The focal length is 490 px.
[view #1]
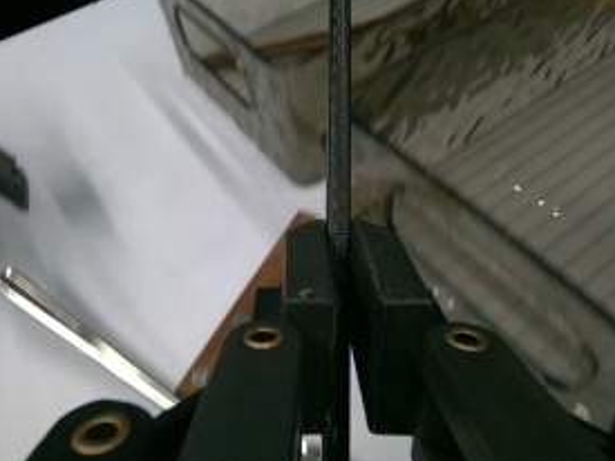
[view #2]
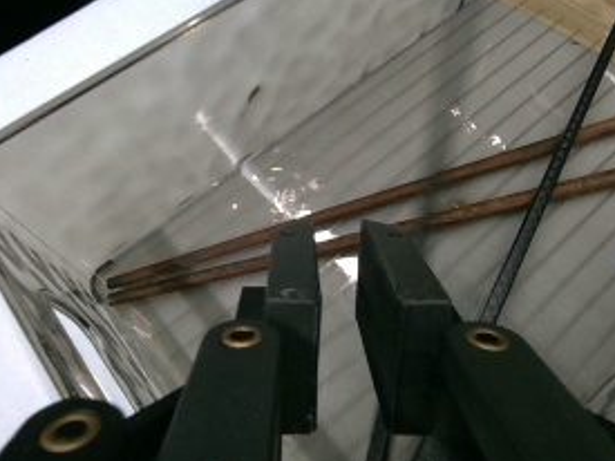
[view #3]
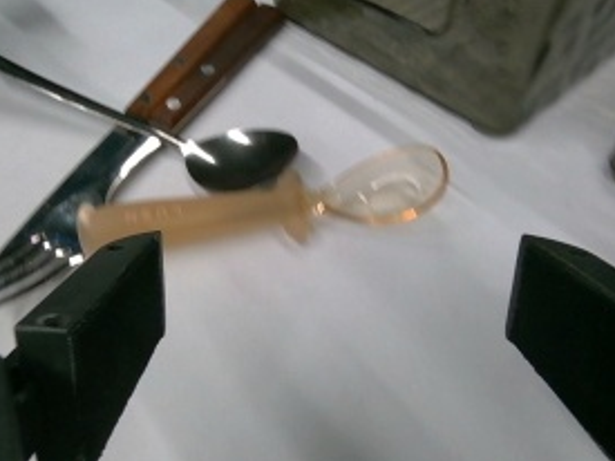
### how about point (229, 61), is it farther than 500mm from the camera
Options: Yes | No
No

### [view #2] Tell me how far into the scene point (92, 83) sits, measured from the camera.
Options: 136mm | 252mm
136mm

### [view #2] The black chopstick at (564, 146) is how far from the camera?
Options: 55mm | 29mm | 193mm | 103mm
193mm

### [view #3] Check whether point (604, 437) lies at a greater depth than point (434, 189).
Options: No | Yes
No

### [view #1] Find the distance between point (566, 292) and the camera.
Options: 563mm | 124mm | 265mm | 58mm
124mm

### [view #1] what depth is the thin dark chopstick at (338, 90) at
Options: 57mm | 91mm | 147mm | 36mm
91mm

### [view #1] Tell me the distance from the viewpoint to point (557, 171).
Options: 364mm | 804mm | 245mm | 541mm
245mm

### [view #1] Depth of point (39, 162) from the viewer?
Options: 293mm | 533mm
293mm

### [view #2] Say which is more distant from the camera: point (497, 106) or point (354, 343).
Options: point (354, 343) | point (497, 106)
point (497, 106)

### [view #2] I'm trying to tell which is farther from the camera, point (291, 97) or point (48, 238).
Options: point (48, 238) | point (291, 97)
point (291, 97)

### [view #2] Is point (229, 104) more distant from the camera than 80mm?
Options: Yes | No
Yes

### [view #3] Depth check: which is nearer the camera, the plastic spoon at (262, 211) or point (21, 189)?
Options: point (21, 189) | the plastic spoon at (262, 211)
the plastic spoon at (262, 211)

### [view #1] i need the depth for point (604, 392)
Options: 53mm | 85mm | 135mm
135mm

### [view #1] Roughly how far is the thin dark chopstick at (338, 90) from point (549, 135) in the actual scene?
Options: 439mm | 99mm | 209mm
209mm

